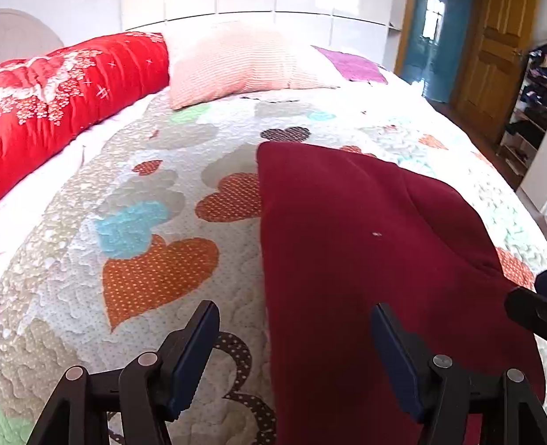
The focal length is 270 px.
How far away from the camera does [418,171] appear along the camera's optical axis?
13.74 inches

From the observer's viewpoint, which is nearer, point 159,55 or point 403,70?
point 159,55

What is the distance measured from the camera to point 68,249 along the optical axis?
236 millimetres

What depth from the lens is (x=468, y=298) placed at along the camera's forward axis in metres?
0.128

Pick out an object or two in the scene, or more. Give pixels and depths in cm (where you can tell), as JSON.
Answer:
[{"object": "pink pillow", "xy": [240, 64], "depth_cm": 49.0}, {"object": "red duvet", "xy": [46, 99]}, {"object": "dark red garment", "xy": [341, 236], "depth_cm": 16.2}]

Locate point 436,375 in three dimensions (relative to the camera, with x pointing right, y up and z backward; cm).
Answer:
(4.7, -4.5, -6.0)

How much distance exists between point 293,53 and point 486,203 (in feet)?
1.624

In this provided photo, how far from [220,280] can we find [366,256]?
0.385 ft

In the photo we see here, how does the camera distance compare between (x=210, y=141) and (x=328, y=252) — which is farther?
(x=210, y=141)

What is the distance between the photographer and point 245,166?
344 mm

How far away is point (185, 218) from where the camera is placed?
271 mm

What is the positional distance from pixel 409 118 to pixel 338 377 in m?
0.551

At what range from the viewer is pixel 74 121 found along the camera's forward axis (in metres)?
0.418

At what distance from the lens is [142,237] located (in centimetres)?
25.2

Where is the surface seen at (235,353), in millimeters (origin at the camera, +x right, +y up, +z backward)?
(-27, -88, -167)

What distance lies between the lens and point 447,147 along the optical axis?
0.409 meters

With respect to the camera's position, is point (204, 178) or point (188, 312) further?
point (204, 178)

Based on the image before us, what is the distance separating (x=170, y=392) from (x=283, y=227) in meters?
0.128
